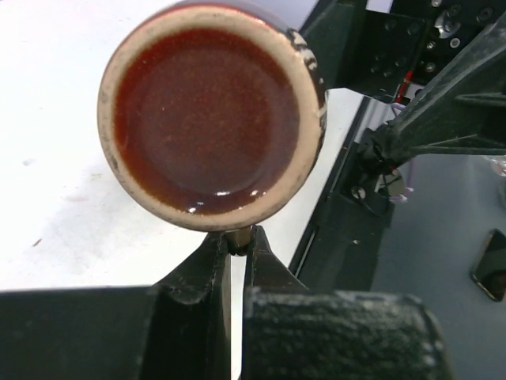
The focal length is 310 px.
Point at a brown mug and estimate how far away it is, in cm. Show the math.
Location: (213, 107)
Endpoints: (98, 115), (325, 115)
Size in pixels = 325 - 98 = 227 px
Real size ≈ 6.3 cm
Distance from the camera = focal length × real size / size in pixels = 310 × 6.3 / 227 = 8.6 cm
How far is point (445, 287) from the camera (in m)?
0.62
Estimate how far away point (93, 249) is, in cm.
45.2
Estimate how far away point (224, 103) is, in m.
0.09
